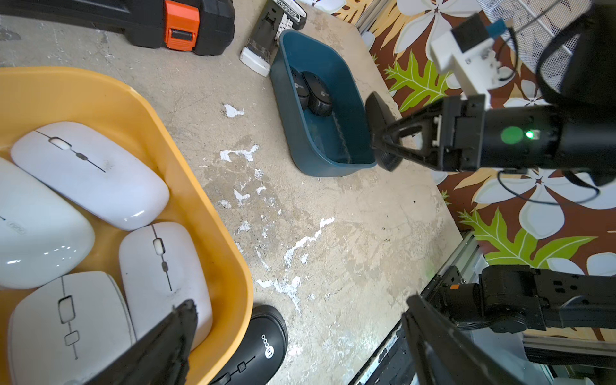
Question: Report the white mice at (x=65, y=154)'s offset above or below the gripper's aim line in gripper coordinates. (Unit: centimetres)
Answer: 3.2 cm up.

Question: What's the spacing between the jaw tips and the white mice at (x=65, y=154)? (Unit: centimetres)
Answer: ~22.6 cm.

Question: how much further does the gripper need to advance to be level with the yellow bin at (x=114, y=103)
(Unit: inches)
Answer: ~5.7 in.

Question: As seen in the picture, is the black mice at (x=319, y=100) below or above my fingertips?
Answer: Above.

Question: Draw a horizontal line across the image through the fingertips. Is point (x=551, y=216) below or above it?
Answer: Above.

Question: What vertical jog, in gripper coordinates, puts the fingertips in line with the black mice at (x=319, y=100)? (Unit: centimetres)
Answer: 4.3 cm up.

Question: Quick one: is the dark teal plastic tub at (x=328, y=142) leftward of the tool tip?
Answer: No.

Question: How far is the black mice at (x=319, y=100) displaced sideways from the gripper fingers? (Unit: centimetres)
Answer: 2.6 cm right.

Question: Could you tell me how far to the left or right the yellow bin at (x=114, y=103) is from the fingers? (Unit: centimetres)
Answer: 17.5 cm left.

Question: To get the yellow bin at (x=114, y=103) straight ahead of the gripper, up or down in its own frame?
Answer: Up.

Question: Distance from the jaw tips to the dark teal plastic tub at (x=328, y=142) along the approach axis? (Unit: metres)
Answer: ~0.349 m.

